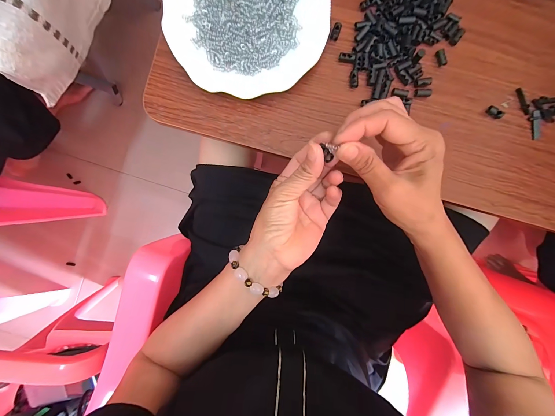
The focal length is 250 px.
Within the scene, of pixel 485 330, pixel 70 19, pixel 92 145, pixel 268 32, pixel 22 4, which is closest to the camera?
pixel 485 330

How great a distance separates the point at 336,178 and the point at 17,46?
455 millimetres

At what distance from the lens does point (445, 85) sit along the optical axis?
31.1 centimetres

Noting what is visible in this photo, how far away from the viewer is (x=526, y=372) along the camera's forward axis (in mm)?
255

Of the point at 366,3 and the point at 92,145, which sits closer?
the point at 366,3

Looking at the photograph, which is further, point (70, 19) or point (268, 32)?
point (70, 19)

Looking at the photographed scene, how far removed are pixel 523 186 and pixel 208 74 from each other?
1.343 ft

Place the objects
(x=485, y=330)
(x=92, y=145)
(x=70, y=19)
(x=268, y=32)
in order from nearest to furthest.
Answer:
(x=485, y=330)
(x=268, y=32)
(x=70, y=19)
(x=92, y=145)

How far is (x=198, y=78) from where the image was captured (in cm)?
28.0

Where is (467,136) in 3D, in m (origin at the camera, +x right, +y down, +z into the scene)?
(0.240, -0.091, 0.315)

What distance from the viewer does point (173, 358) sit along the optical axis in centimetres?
28.1

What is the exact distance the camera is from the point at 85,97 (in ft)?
2.585

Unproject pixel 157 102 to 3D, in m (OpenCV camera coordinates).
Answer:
(-0.146, -0.129, 0.303)

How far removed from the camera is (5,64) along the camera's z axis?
32.6 cm

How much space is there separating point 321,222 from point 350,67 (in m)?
0.198

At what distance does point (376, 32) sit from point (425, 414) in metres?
0.512

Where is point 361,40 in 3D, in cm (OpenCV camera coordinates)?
(10.2, -20.4, 30.2)

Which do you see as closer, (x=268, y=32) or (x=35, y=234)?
(x=268, y=32)

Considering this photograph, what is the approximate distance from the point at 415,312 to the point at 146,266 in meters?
0.417

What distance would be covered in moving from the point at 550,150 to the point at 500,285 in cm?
43.9

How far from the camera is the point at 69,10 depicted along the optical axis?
38.5cm

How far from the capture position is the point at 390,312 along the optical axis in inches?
15.97

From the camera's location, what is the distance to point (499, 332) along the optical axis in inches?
9.95
